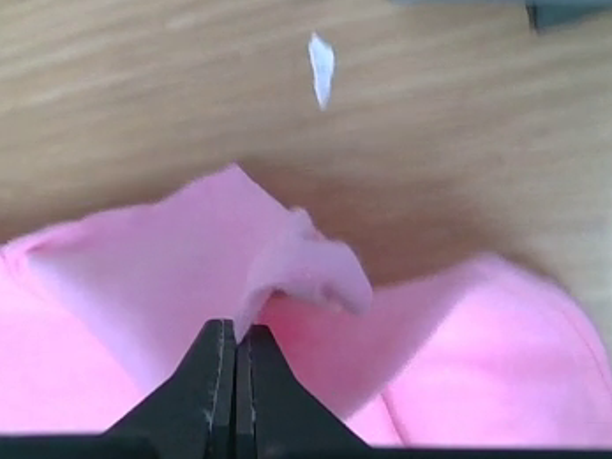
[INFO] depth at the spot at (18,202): 34.1 cm.
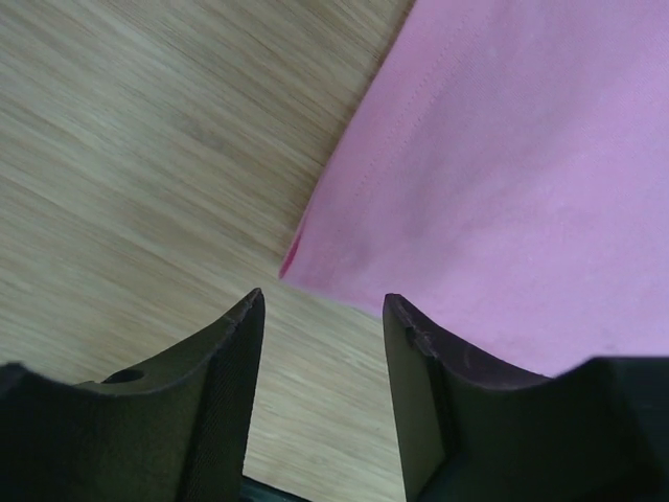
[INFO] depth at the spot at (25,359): 18.2 cm.
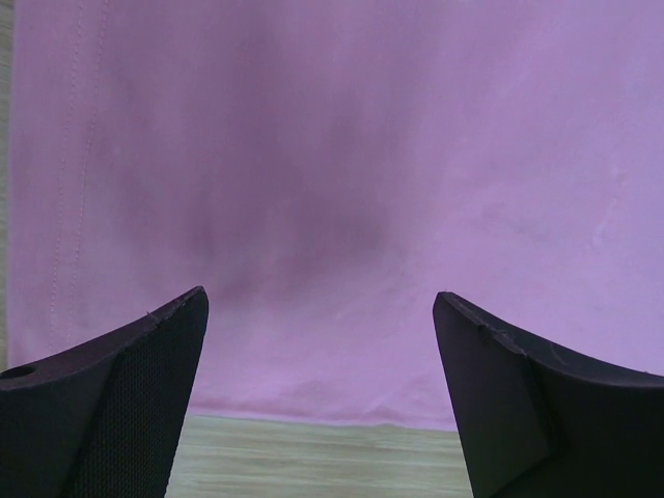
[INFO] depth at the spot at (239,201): 15.7 cm.
